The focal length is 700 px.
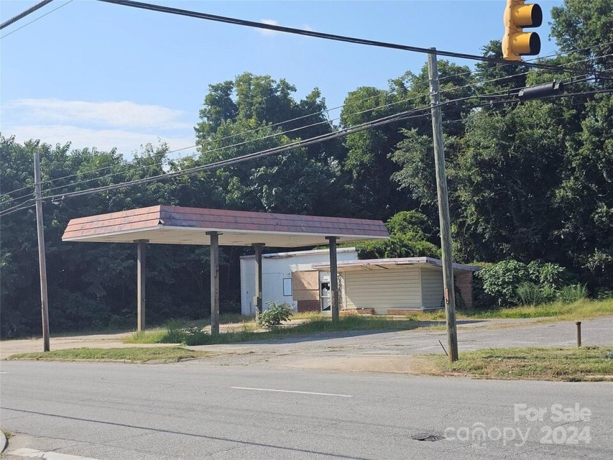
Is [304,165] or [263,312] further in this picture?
[304,165]

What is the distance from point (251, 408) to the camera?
11547mm

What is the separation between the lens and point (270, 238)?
107 feet

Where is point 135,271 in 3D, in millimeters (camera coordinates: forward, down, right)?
(45594, 2667, -11114)

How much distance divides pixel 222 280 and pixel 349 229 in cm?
2433

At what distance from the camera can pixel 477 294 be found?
40156 millimetres

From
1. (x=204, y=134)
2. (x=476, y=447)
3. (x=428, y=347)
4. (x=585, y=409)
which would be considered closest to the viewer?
(x=476, y=447)

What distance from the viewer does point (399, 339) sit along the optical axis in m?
24.8

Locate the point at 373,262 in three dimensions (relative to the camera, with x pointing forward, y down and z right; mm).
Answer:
(37312, 1749, 3538)

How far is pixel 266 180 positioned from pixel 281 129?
14.3 m

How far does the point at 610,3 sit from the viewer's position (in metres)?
40.4

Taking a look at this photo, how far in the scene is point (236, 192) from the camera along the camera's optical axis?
50938 millimetres

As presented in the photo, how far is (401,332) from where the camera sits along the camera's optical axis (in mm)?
27797

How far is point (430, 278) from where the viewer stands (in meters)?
38.5

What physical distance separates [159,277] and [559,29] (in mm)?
30097

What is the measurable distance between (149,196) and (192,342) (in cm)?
2426

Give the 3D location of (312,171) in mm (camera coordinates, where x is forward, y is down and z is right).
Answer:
(53375, -4440, 446)

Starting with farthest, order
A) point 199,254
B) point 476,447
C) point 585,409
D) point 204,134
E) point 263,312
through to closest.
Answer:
point 204,134 > point 199,254 > point 263,312 > point 585,409 > point 476,447

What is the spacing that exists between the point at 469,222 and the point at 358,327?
54.2 feet

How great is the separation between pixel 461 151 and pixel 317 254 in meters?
12.6

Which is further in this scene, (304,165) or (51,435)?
(304,165)

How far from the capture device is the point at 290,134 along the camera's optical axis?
216ft

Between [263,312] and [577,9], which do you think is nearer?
[263,312]
